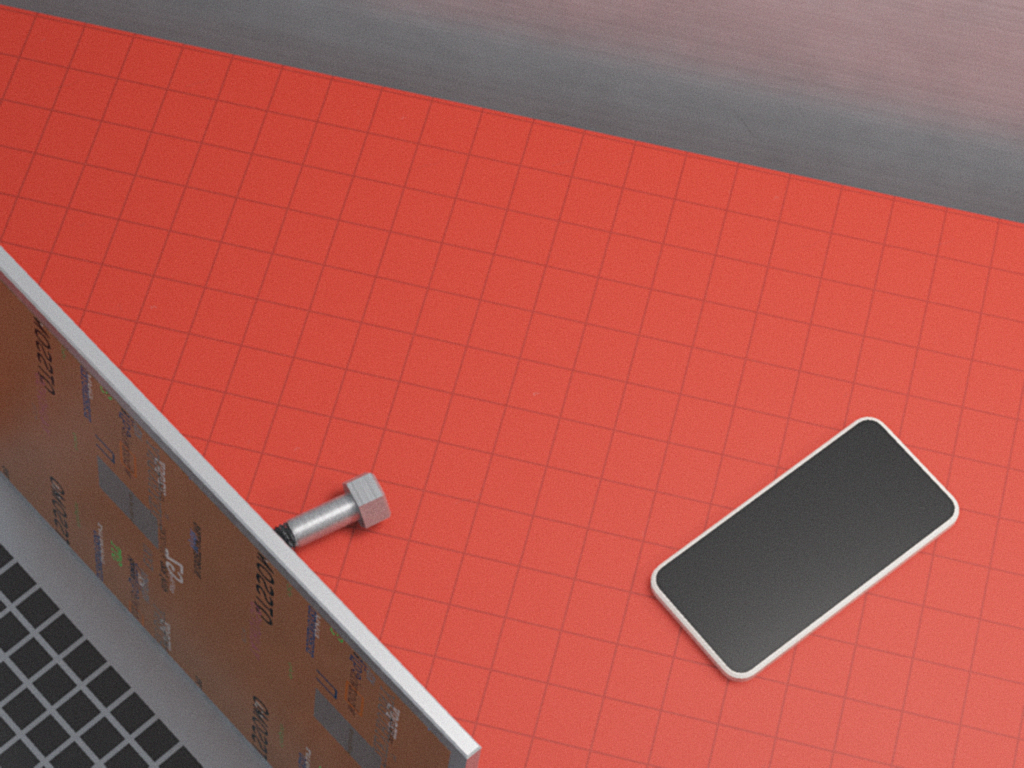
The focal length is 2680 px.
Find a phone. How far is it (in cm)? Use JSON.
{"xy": [803, 548], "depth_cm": 136.9}
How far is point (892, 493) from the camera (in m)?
1.384
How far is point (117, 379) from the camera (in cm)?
116.8
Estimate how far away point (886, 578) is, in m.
1.371
